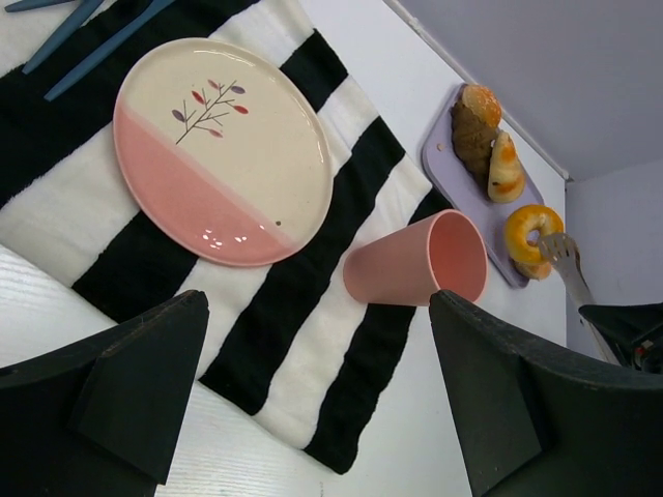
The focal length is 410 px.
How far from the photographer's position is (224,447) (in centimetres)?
32.9

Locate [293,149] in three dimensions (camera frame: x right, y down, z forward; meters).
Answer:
(-0.041, -0.105, 0.406)

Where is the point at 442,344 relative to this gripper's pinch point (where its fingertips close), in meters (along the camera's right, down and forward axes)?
(0.043, 0.014, -0.011)

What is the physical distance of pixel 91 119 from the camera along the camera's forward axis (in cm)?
29.6

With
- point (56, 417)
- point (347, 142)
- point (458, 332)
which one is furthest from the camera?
point (347, 142)

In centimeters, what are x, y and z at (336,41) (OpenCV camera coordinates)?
(0.2, -25.6, 48.6)

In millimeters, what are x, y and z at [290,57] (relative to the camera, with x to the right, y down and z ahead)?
(-46, -206, 422)

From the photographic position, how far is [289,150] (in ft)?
1.320

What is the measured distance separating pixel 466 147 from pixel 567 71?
0.808 feet

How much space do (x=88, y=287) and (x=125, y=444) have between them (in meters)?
0.226

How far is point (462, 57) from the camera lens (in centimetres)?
67.3

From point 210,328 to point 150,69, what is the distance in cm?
21.6

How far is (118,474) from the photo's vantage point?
0.286 ft

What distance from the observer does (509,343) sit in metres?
0.093

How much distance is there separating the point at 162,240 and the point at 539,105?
716mm

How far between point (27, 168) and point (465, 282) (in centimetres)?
35.8

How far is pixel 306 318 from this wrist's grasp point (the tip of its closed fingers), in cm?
24.2

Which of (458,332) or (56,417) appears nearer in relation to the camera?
(56,417)

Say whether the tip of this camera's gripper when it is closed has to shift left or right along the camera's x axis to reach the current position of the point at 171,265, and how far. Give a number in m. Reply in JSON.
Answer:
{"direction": "left", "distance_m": 0.120}

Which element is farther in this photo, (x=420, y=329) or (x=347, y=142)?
(x=420, y=329)

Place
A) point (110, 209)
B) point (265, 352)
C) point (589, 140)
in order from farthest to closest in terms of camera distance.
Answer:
point (589, 140)
point (265, 352)
point (110, 209)

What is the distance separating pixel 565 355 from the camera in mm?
86

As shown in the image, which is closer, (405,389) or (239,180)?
(239,180)

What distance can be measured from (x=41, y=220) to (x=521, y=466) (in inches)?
11.92

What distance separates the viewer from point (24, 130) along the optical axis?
0.269 metres

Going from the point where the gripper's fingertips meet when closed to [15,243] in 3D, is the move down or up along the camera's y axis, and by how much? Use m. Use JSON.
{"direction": "up", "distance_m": 0.023}

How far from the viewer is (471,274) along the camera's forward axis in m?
0.383
